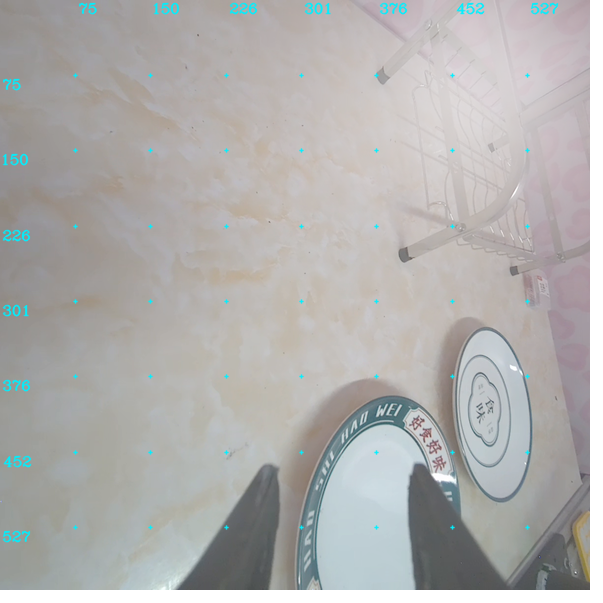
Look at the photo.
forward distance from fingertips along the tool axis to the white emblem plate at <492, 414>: 11 inches
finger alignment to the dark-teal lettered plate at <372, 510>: right 1 inch and down 8 inches
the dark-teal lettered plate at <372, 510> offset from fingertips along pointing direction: 5 inches
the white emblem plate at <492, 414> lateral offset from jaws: right 8 inches
